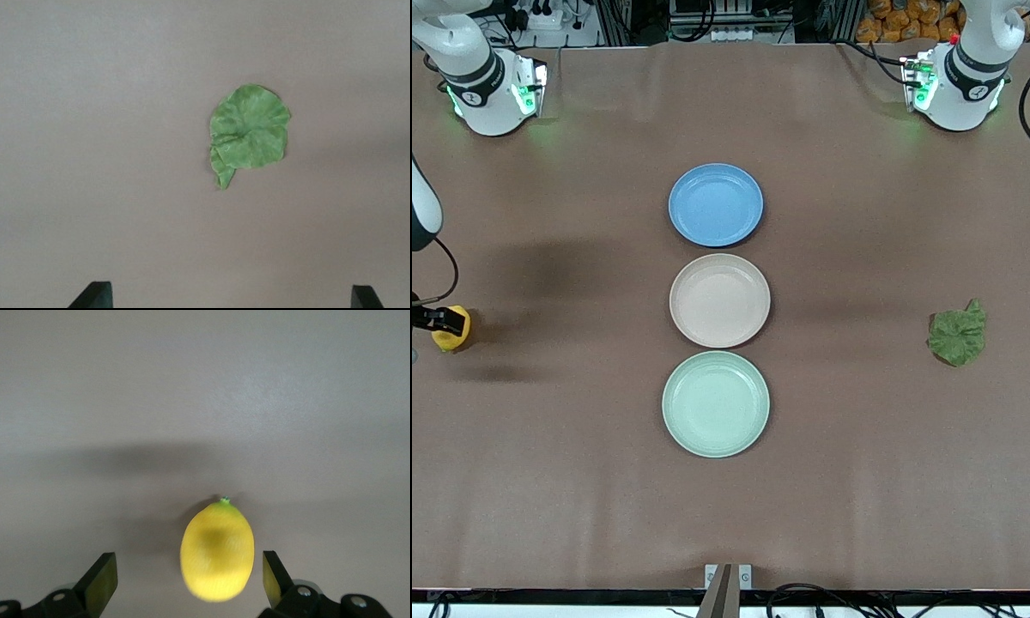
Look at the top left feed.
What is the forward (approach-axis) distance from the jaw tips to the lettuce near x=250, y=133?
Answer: Still 37.7 cm.
